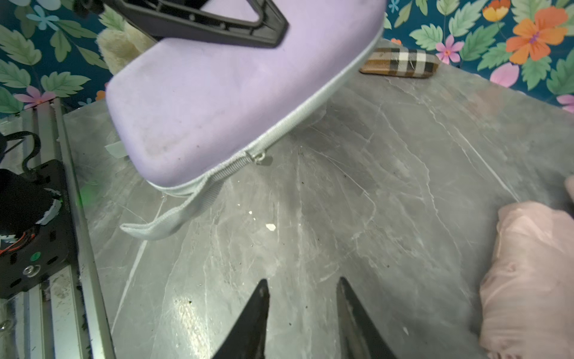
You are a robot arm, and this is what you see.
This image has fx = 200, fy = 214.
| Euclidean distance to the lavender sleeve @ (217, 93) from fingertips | 10.5 centimetres. |
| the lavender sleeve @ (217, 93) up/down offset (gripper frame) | Up 7.6 centimetres. |
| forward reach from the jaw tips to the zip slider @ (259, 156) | 5.0 centimetres. |
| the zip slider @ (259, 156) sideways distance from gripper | Left 2.3 centimetres. |
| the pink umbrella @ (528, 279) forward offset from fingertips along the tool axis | 6.3 centimetres. |
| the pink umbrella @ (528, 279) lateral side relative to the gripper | Right. |
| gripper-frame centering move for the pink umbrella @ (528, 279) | Right 21.2 centimetres, then down 7.5 centimetres. |
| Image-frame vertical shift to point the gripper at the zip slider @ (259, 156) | Up. |
